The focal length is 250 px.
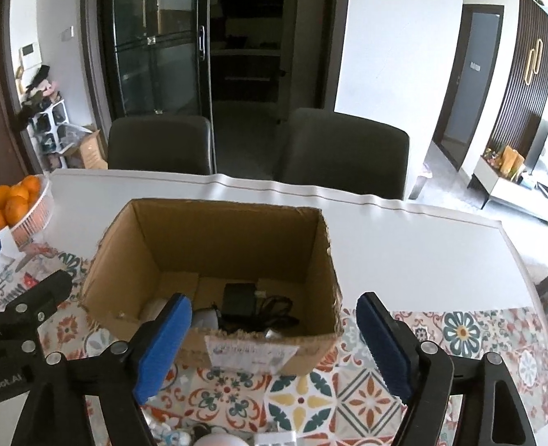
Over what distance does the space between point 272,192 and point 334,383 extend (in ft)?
1.31

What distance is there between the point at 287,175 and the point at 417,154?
103.5cm

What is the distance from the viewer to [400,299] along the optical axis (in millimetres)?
364

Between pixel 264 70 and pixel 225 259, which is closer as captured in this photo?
pixel 225 259

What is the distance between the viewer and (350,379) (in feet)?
0.90

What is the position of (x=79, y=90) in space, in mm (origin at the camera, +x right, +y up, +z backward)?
(-1358, 937, -1188)

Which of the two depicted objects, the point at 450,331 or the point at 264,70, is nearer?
the point at 450,331

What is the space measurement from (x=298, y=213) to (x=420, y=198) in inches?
78.52

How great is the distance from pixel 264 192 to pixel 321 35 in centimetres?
115.6

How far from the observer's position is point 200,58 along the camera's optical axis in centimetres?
116.4

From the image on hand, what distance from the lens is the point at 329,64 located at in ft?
3.44

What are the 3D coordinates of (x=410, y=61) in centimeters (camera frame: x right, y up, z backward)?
(68.4, 81.4, -94.7)

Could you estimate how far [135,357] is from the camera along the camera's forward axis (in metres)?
0.07

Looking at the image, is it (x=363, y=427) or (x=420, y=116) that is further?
(x=420, y=116)

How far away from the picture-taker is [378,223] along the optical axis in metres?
0.50

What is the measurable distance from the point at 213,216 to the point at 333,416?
0.29 m

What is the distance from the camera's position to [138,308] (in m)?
0.29

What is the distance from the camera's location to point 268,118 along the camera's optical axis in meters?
2.75

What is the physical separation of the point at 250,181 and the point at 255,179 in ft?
4.21

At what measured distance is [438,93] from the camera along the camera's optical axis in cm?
102.0

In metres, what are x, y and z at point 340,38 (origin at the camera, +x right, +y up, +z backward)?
(0.315, 0.878, -0.939)

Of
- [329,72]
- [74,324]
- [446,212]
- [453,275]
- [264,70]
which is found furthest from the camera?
[264,70]

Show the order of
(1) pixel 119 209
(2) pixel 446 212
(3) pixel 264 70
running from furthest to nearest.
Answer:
(3) pixel 264 70 > (2) pixel 446 212 > (1) pixel 119 209
